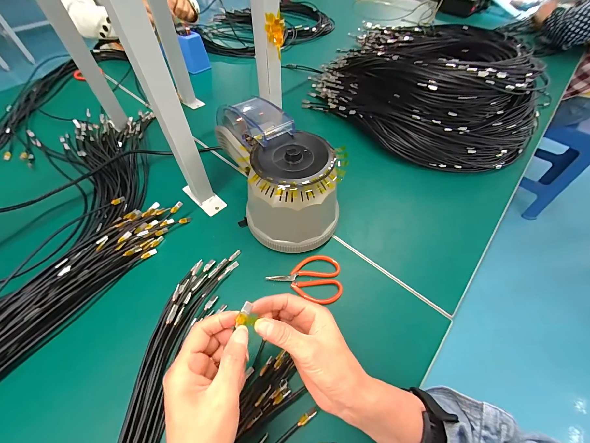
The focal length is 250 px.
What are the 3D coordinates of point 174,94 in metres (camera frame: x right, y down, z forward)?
(-0.158, -0.165, 0.325)

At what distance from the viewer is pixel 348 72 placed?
2.311ft

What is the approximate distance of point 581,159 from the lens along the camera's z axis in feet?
3.90

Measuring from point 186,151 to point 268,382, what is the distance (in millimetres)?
342

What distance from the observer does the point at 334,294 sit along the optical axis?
382 millimetres

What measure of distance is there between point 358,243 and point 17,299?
48.9 centimetres

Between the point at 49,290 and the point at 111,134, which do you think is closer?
the point at 49,290

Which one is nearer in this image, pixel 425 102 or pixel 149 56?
pixel 149 56

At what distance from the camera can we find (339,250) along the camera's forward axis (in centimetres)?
42.3

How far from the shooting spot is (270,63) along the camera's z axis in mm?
407

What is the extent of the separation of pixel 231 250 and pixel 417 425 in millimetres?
325

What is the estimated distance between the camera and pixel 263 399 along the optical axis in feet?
0.94

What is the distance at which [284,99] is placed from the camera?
28.30 inches

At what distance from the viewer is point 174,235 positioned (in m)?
0.44

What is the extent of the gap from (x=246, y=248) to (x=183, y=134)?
202mm

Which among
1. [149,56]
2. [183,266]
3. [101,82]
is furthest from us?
[101,82]

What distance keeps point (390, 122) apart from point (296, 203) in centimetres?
36.7

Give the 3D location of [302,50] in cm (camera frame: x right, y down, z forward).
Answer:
(2.6, -64.2, 94.1)

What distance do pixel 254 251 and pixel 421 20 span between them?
4.459 ft

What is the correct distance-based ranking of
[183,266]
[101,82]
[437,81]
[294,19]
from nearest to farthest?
[183,266] < [437,81] < [101,82] < [294,19]

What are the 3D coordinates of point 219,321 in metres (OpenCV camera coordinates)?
(-0.067, 0.089, 0.224)

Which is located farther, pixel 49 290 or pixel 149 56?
pixel 49 290

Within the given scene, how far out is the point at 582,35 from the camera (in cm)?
88.6
